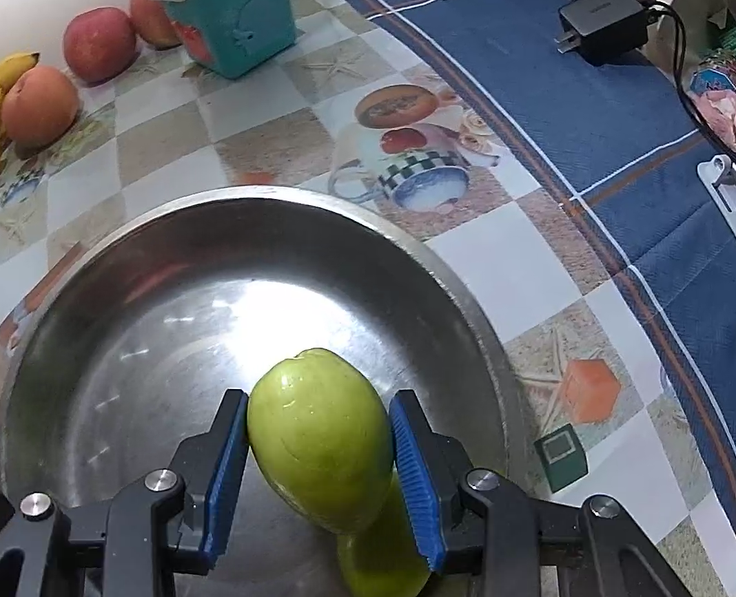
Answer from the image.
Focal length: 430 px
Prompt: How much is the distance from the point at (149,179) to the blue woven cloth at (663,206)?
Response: approximately 316 millimeters

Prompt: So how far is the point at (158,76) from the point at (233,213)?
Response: approximately 208 millimeters

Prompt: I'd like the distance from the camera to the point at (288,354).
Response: approximately 184 millimeters

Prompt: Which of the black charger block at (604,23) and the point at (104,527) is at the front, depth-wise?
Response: the point at (104,527)

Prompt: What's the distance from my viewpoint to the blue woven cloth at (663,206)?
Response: approximately 204 millimeters

